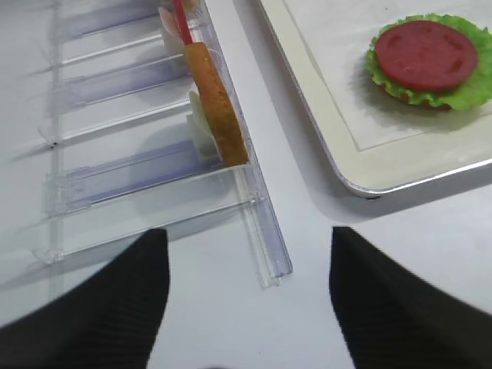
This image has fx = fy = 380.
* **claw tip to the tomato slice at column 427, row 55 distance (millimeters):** 283
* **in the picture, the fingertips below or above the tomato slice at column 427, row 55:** below
